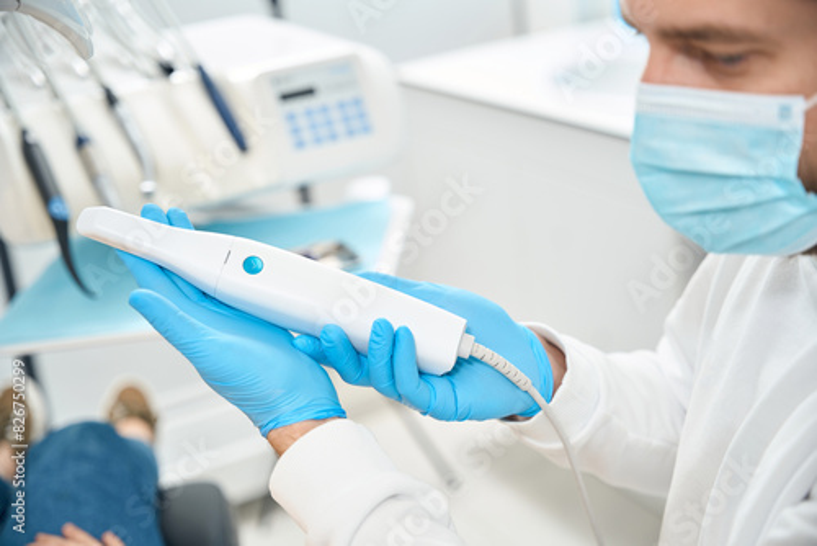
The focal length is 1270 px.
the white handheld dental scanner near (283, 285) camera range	0.84 meters
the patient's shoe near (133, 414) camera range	1.58 meters
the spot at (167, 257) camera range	0.83 meters
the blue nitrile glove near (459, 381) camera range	0.90 meters
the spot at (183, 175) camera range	1.24 meters
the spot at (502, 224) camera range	1.55 meters
